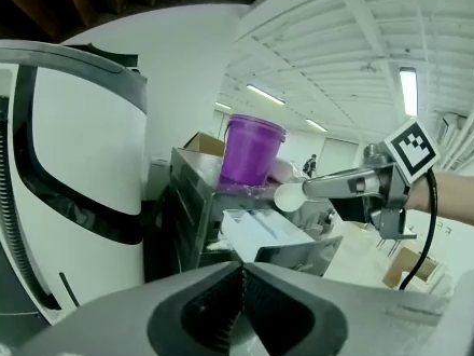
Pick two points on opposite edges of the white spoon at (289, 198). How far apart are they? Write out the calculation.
Real size ≈ 4.8 cm
Endpoints: (284, 183), (294, 211)
Size in the image = √((294 - 284)² + (211 - 183)²) = 30 px
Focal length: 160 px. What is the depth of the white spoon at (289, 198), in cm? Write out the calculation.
Distance from the camera = focal length · real size / size in the image = 160 · 4.8 / 30 = 25.6 cm
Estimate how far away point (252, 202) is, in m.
0.344
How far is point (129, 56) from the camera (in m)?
0.362
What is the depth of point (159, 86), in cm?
123.4
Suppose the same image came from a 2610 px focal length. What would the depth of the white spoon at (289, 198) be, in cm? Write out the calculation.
Distance from the camera = focal length · real size / size in the image = 2610 · 4.8 / 30 = 417.6 cm
